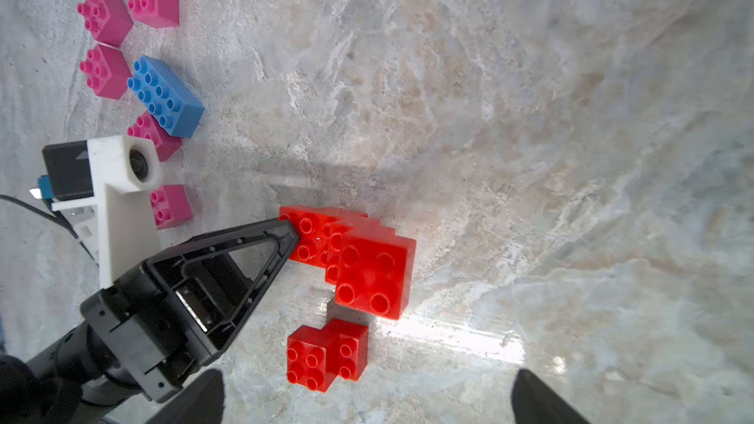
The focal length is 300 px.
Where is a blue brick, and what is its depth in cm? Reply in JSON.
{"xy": [158, 88], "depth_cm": 24.7}
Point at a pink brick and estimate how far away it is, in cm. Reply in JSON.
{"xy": [154, 1], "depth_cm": 24.1}
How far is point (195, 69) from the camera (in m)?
0.259
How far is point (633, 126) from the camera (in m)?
0.159
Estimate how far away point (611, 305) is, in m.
0.172
